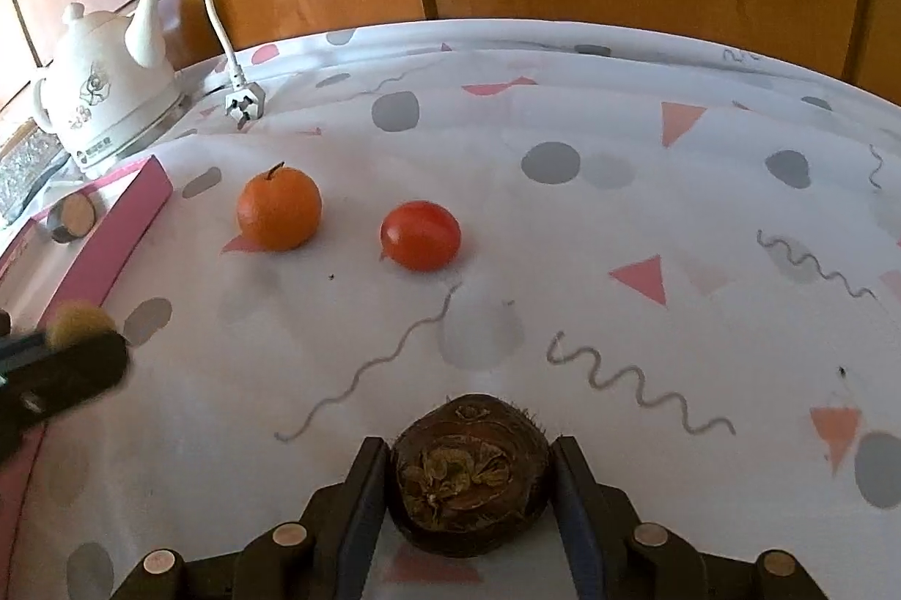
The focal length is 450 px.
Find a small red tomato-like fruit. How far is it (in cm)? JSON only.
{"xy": [418, 231], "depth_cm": 16.2}
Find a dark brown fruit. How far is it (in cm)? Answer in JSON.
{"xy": [471, 466], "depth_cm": 10.0}
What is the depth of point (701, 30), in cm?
26.9
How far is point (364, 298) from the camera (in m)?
0.167
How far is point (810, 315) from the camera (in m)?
0.142
